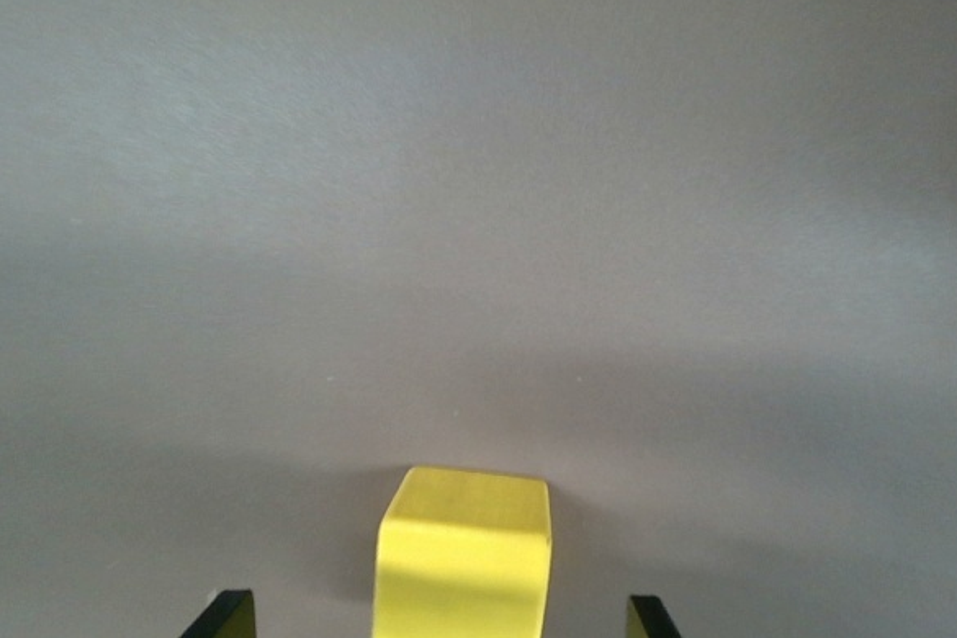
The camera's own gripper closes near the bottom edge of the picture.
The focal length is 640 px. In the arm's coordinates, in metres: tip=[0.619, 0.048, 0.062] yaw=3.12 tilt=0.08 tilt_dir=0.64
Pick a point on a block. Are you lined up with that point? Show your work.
Block: at (463, 534)
Where the gripper would land: (453, 581)
Error right in the picture ≈ 0.003 m
Error up in the picture ≈ 0.014 m
Picture right, in the arm's axes = (cos(yaw), sin(yaw)) = (cos(3.12), sin(3.12)) = (-1.000, 0.022)
Picture up, in the arm's axes = (-sin(yaw), cos(yaw)) = (-0.022, -1.000)
Move = error right × picture right + error up × picture up = 0.003 × (-1.000, 0.022) + 0.014 × (-0.022, -1.000) = (-0.003, -0.014) m
Target = tip + move = (0.619, 0.048) + (-0.003, -0.014) = (0.616, 0.034) m
Length of the move = √((-0.003)² + (-0.014)²) = 0.014 m
Lined up (within 0.02 m)? 0.014 < 0.02, so yes
